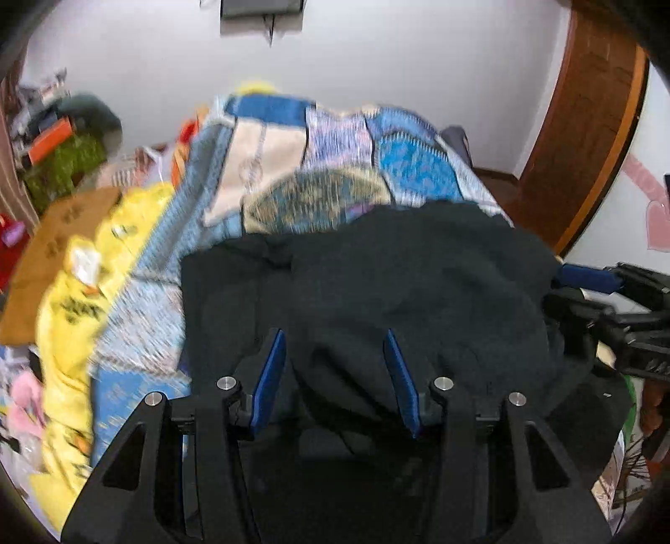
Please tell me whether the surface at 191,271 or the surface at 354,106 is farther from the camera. The surface at 354,106 is more distant.
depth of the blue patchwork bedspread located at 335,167 Close to 41.0 centimetres.
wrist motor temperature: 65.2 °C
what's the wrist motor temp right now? 65.2 °C
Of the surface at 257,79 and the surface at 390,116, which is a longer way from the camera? I think the surface at 257,79.
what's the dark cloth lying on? It's lying on a patchwork cover.
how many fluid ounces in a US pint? 16 US fluid ounces
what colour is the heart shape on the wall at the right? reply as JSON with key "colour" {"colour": "pink"}
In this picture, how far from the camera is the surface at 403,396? About 7.7 centimetres from the camera.
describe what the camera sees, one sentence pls Black gripper jaws with blue tips face a dark cloth lying on a patchwork cover, with assorted items piled on the left and a wooden door at the back right.
